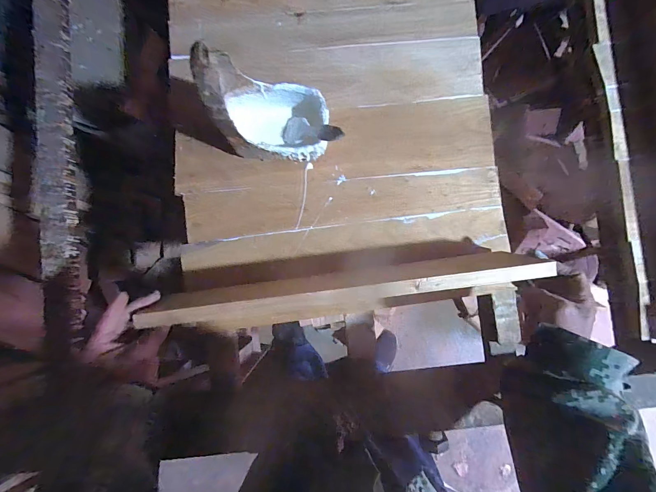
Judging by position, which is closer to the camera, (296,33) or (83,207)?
(296,33)

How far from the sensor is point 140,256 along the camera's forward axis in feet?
4.04

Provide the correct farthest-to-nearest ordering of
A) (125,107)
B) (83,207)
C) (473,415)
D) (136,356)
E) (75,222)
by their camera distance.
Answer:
(83,207), (125,107), (75,222), (473,415), (136,356)

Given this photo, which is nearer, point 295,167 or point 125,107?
point 295,167

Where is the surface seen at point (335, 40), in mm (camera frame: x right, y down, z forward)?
(14, -380, 580)

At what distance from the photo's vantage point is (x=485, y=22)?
1095mm

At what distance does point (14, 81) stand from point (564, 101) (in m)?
1.85

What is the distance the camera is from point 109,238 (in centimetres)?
124.5

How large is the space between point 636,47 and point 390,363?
44.41 inches

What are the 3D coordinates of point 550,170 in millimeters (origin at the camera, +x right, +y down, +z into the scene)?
(835, -283, 1180)

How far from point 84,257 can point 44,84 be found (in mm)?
750

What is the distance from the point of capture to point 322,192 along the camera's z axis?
550mm

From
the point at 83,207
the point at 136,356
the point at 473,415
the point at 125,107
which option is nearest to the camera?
the point at 136,356

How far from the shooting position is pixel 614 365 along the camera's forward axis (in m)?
0.33

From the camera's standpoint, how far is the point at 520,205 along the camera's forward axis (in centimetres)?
108.3

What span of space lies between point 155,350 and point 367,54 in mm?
593

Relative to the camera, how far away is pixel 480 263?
54.5 cm

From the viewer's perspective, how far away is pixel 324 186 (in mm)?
550

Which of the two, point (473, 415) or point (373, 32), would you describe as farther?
point (373, 32)

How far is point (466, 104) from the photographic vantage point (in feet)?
1.82

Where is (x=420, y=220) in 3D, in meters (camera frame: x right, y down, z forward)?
(0.161, -0.045, 0.546)

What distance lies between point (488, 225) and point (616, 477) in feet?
1.18

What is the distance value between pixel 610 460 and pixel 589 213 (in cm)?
110.5
